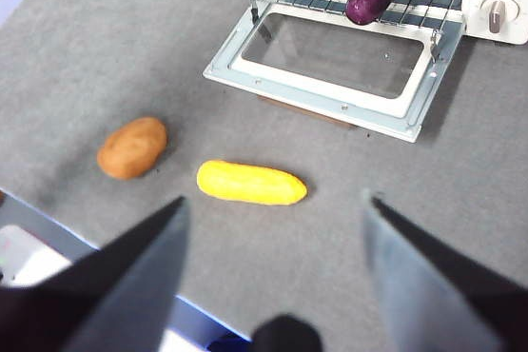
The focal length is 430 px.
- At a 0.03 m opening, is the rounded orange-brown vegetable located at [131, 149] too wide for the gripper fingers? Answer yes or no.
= Yes
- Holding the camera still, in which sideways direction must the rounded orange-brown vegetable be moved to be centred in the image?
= right
